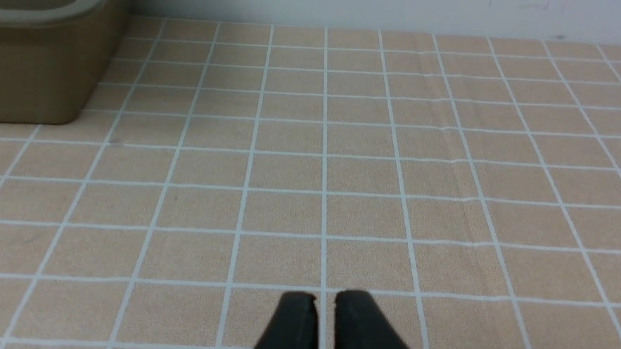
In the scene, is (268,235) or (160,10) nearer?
(268,235)

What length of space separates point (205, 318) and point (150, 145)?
0.154 metres

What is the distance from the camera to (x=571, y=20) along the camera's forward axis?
0.548 metres

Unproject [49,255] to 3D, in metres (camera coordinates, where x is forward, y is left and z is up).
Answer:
(0.340, 0.139, -0.043)

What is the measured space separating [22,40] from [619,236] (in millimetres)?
363

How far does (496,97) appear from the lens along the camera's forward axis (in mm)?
482

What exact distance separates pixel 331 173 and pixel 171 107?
0.136m

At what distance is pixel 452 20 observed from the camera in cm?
56.0

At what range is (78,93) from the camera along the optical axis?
0.428 metres

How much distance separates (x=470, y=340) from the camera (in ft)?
0.995

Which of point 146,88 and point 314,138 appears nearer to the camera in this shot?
point 314,138

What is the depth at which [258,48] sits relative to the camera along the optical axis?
53.8cm

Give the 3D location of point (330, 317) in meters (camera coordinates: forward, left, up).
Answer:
(0.312, -0.010, -0.070)

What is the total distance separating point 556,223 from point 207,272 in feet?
0.660

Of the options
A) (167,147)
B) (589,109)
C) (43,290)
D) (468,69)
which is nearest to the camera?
(43,290)

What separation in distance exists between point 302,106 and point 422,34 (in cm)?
16.4

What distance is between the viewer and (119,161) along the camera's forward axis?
1.337 feet

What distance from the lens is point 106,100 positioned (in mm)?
464

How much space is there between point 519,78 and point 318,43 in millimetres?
167

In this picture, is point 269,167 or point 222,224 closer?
point 222,224

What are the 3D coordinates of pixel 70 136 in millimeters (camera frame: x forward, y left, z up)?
(429, 161, 26)

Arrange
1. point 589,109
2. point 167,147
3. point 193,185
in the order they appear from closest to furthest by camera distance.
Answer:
point 193,185, point 167,147, point 589,109

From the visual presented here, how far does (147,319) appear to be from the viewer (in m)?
0.309
